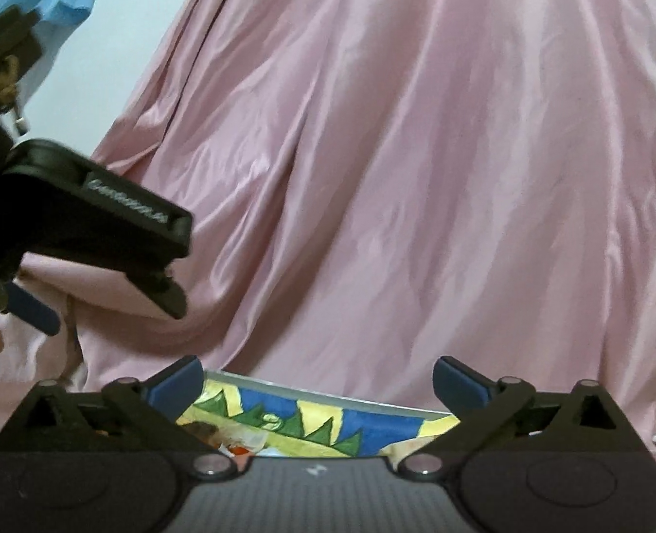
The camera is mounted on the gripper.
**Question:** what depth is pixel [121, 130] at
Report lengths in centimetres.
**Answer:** Approx. 42.0 cm

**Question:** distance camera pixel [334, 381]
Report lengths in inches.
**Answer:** Approx. 19.9 in

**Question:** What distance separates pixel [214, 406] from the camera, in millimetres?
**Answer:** Approx. 392 mm

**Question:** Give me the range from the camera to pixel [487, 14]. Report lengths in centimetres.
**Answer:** Approx. 45.6 cm

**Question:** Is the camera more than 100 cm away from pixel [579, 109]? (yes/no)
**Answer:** No

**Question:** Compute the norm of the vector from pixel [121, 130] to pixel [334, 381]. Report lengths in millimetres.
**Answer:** Approx. 475 mm

